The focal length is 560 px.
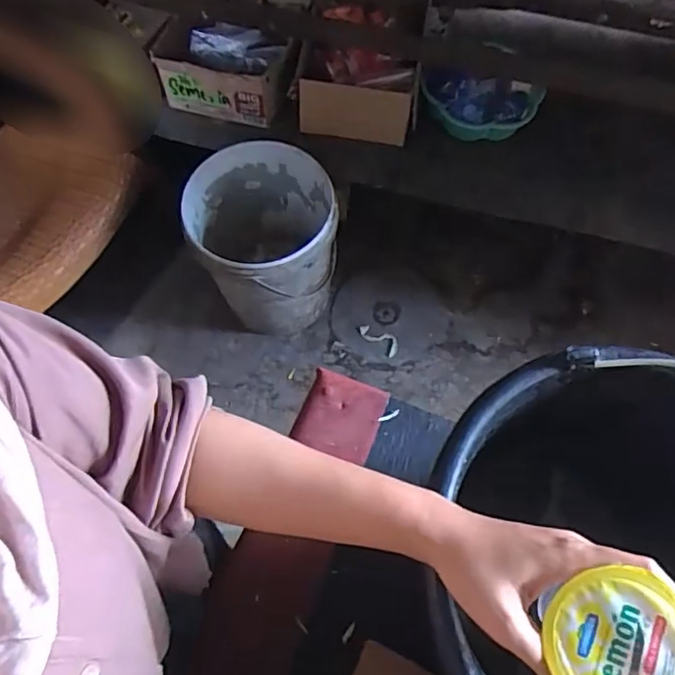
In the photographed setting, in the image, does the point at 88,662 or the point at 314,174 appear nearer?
the point at 88,662

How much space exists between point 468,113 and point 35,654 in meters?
1.205

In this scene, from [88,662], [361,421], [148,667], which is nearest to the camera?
[88,662]

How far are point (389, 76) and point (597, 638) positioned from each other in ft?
3.749

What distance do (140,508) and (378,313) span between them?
1.094 metres

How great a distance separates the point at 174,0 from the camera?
97.8cm

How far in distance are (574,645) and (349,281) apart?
3.882 feet

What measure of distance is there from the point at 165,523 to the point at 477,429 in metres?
0.210

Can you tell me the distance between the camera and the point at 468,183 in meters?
1.165

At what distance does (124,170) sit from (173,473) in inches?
40.54

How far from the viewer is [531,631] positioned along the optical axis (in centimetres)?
28.6

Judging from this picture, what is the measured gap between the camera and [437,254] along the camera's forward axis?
1.406 metres

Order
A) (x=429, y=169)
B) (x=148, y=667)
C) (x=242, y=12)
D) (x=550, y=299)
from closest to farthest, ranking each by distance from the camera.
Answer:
(x=148, y=667) < (x=242, y=12) < (x=429, y=169) < (x=550, y=299)

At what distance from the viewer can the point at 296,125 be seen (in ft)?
3.964

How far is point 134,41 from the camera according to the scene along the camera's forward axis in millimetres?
1199

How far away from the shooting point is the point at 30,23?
119.0 centimetres

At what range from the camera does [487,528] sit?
31.9cm

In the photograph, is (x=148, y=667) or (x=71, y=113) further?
(x=71, y=113)

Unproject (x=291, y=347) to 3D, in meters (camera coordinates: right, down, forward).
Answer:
(-0.113, 0.024, 1.375)

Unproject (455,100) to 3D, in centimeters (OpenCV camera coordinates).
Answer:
(25.1, -50.2, 118.7)

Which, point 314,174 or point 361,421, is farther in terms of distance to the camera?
point 314,174

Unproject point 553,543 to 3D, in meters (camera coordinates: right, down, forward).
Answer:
(0.115, 0.110, 0.300)

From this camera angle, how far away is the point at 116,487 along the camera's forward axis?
331 millimetres
